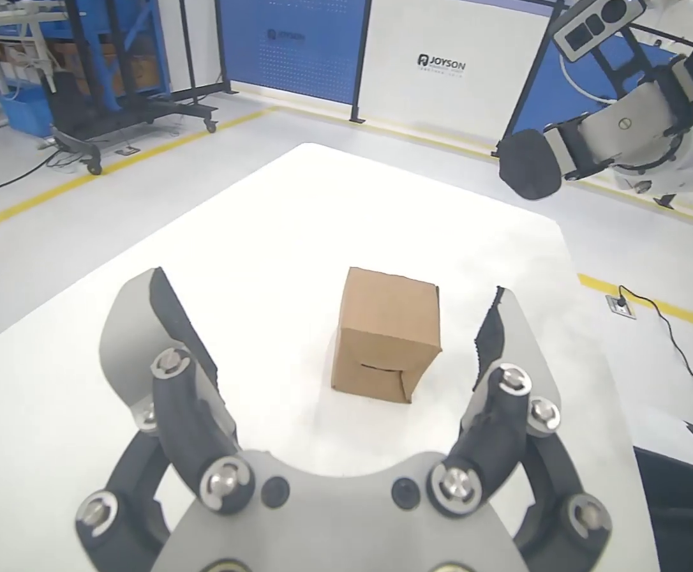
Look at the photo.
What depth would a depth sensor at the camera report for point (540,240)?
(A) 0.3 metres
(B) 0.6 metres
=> (B)
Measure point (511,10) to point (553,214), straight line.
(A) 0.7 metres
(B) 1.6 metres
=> (B)
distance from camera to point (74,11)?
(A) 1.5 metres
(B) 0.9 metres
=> (A)
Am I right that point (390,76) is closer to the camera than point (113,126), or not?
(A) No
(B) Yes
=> (A)
